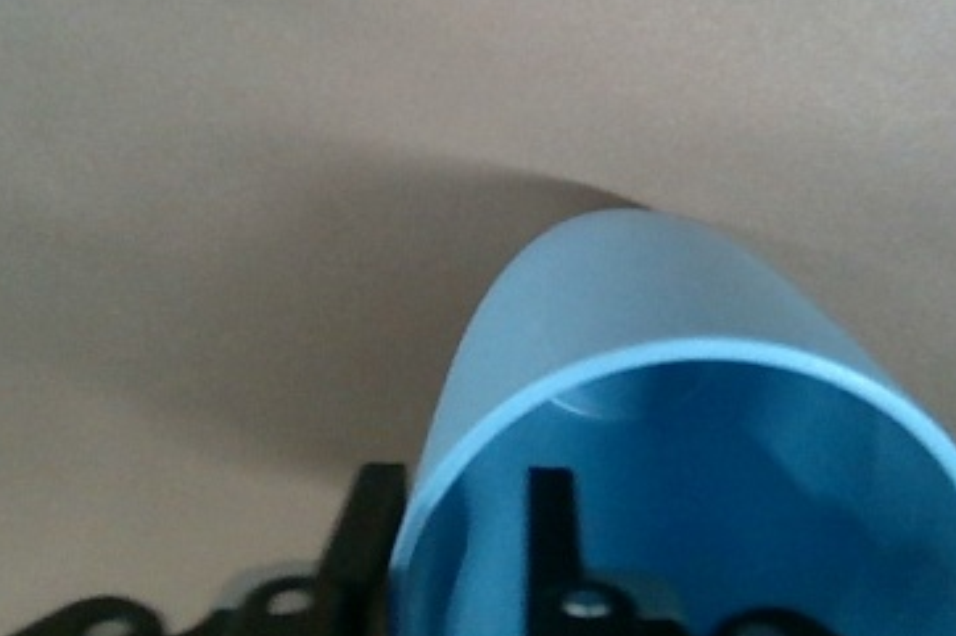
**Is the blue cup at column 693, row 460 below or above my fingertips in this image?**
Above.

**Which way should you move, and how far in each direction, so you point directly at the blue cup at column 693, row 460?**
Right 4.4 cm; up 0.1 cm.

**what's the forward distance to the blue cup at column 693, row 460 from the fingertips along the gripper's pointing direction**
4.4 cm.

